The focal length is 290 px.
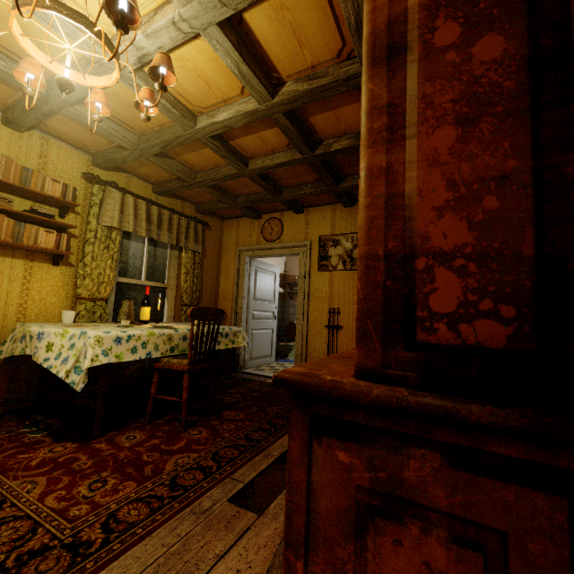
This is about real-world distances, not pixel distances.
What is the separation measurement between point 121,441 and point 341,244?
12.0ft

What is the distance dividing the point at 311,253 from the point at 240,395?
243cm

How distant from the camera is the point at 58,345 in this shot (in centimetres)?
226

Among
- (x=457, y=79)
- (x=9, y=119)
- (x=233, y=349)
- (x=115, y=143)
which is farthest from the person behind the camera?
(x=233, y=349)

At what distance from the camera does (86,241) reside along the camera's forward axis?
132 inches

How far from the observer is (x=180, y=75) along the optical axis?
7.48ft

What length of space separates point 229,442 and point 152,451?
0.57 meters

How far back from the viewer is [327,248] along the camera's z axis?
182 inches

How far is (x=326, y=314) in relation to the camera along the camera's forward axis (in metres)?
4.52

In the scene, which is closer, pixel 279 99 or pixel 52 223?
pixel 279 99

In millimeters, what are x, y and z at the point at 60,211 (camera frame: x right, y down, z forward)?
(-2543, -851, 3223)

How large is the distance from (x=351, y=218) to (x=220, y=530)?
13.3ft

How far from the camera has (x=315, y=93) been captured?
2.23m

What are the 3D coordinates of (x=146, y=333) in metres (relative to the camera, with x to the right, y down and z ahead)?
(-1.28, 0.42, 2.62)

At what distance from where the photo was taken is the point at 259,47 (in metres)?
2.01

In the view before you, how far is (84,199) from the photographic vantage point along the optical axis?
3.47m

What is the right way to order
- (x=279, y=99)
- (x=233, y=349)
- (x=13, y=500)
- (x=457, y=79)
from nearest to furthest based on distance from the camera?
1. (x=457, y=79)
2. (x=13, y=500)
3. (x=279, y=99)
4. (x=233, y=349)

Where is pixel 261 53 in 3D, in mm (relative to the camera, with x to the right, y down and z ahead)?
(-182, -1666, 2047)

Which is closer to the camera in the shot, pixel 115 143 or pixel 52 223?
pixel 52 223

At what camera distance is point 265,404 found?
11.2 feet

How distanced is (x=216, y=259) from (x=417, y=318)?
5.27m

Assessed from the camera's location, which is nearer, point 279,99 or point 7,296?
point 279,99

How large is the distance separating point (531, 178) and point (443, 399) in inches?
16.1
